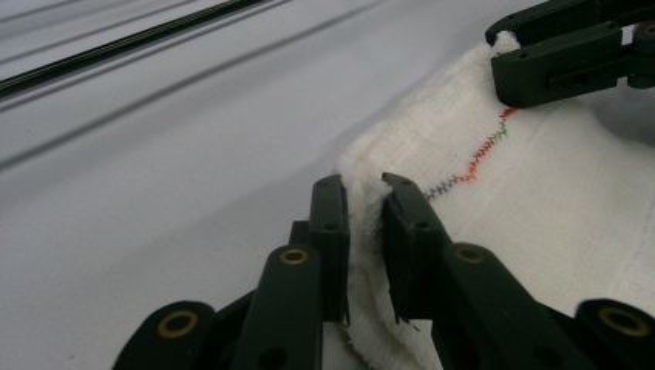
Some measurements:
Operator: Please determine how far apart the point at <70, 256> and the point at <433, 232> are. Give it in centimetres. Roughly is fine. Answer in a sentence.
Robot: They're about 10 centimeters apart.
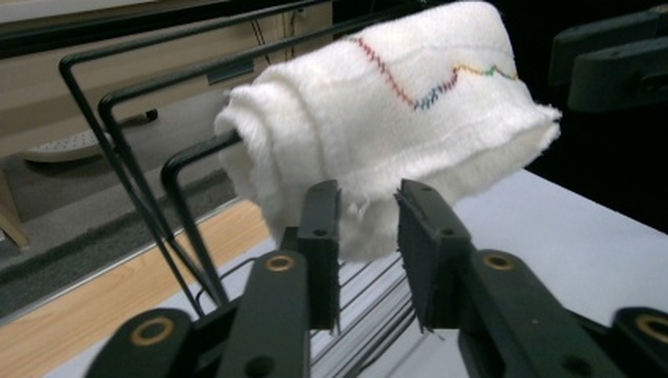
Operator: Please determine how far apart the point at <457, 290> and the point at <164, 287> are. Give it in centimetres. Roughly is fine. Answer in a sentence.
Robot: They're about 38 centimeters apart.
